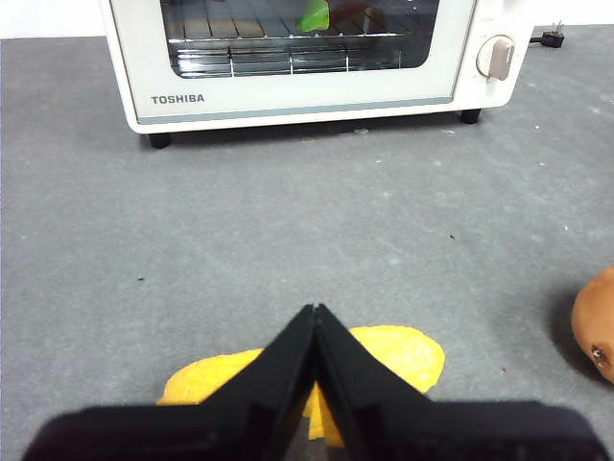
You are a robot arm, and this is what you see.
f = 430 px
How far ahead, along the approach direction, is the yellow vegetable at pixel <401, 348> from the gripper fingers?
I'd say 6.6 cm.

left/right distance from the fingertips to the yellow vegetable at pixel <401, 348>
Roughly 3.9 cm right.

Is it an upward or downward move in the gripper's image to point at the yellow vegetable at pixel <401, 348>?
It has to go down to point at the yellow vegetable at pixel <401, 348>.

